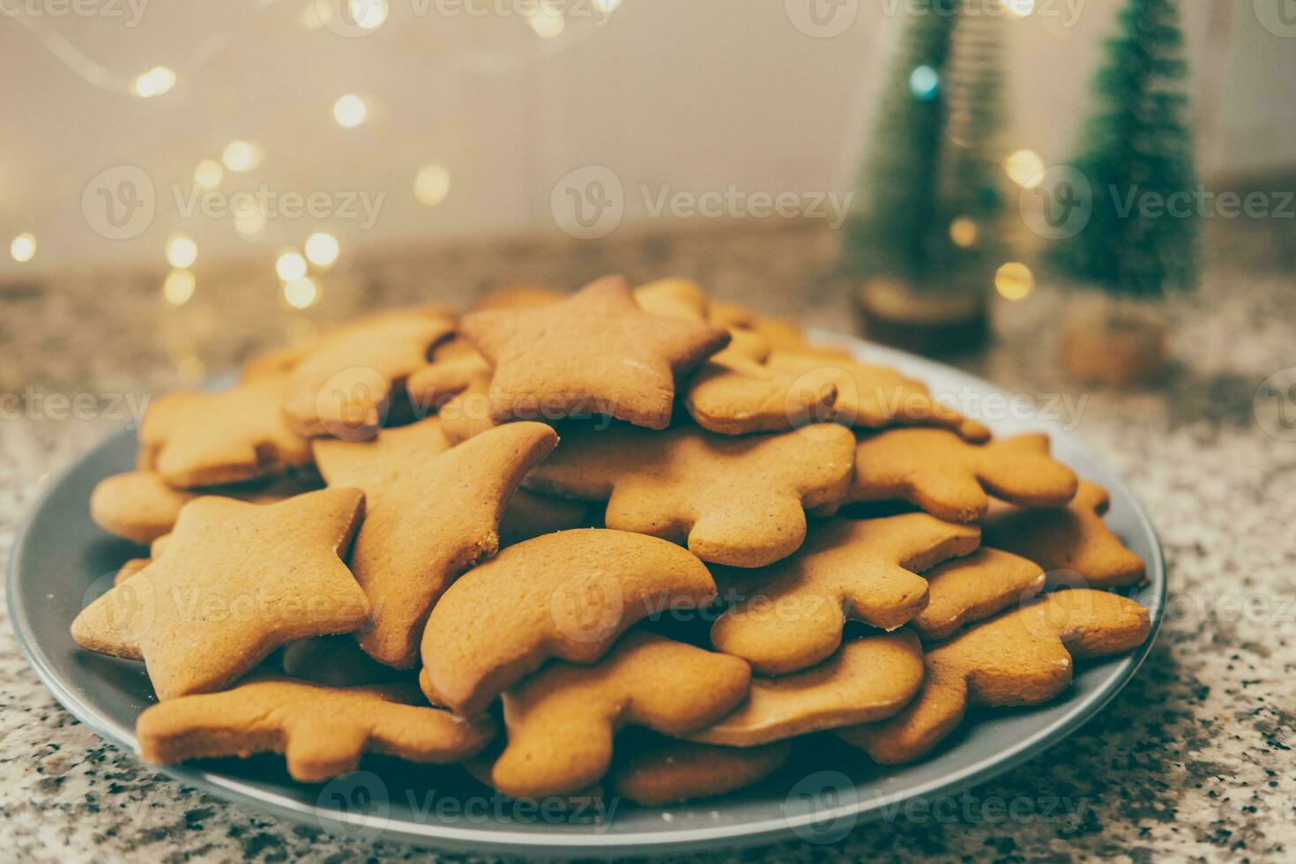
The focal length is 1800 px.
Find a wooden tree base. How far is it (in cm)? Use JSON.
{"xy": [921, 317], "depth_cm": 61.6}
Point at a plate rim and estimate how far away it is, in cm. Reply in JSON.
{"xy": [666, 834], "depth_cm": 34.3}
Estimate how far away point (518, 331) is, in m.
0.435
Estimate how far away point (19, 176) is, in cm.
61.7
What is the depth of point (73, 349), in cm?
62.2
